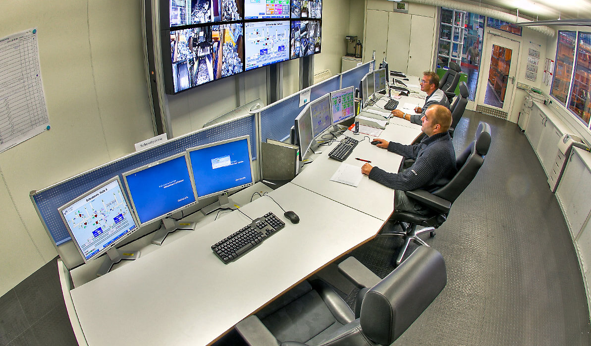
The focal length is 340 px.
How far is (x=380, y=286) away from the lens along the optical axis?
3.78 feet

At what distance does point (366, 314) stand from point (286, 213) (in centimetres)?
121

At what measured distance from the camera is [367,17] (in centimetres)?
803

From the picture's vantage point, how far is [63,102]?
2783mm

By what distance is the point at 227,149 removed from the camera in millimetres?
2307

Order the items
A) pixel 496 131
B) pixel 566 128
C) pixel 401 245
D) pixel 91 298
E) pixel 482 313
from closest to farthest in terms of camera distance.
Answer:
pixel 91 298, pixel 482 313, pixel 401 245, pixel 566 128, pixel 496 131

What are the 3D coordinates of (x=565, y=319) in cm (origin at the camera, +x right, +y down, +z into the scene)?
(197, 107, 256)

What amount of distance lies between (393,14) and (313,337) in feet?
25.4

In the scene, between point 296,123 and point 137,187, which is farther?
point 296,123

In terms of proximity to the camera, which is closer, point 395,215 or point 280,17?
point 395,215

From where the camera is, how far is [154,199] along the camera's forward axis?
2.02 meters

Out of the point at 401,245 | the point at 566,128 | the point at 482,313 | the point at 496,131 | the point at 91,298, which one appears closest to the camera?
the point at 91,298

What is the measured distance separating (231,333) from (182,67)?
241 cm

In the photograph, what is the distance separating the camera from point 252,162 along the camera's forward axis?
2.83m

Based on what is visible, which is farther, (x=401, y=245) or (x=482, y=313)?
(x=401, y=245)

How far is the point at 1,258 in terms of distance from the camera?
2550 mm

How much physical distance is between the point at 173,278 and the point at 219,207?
27.6 inches

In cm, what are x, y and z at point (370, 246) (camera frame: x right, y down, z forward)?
(70, 68, 323)

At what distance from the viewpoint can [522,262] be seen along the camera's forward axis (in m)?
3.09

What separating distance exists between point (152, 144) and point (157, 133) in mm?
1635

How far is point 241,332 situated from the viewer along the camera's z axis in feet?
5.15

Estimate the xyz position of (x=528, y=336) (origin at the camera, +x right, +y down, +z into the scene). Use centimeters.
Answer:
(161, 113, 242)

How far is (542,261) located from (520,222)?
593 mm
